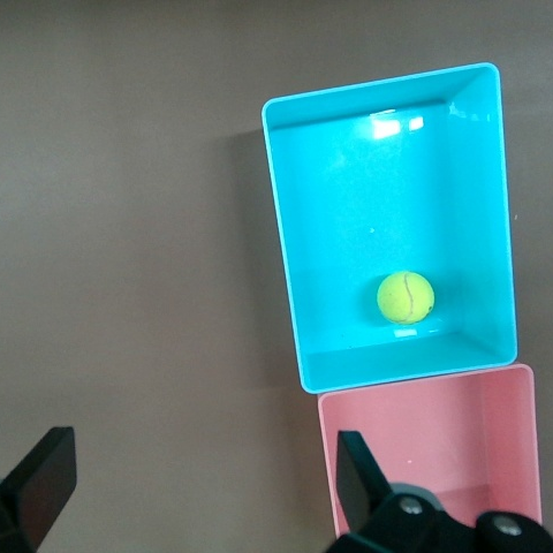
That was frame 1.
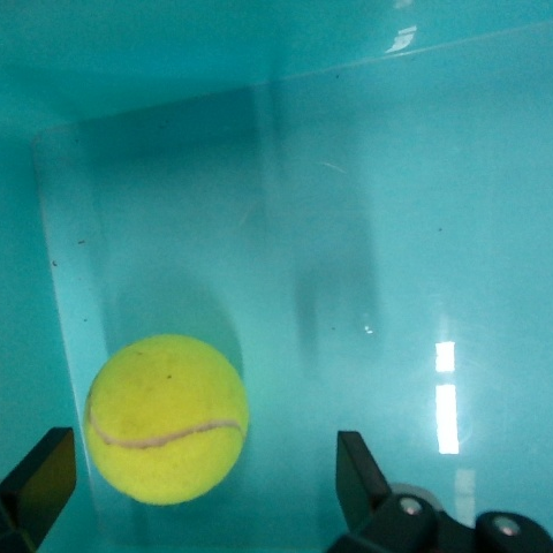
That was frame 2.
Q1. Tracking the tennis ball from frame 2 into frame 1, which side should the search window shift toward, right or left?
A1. right

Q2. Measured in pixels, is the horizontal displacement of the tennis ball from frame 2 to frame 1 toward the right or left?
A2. right

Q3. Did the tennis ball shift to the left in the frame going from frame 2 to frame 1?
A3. no

